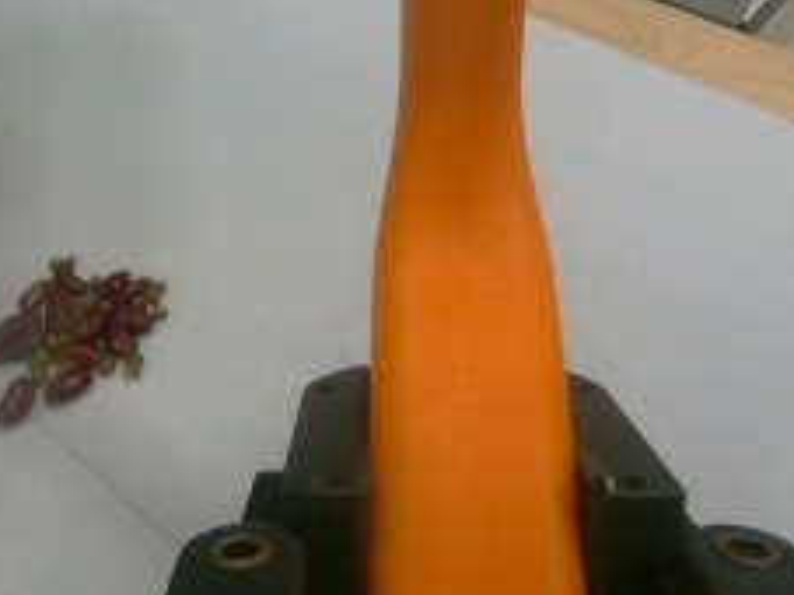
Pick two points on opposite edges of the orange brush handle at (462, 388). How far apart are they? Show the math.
Physical size ~ 2.3 cm
Edges: (372, 388), (564, 388)
Apparent size = 564 - 372 = 192 px
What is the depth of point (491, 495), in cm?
8.2
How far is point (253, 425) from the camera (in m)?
0.223
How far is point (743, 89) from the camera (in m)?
0.378
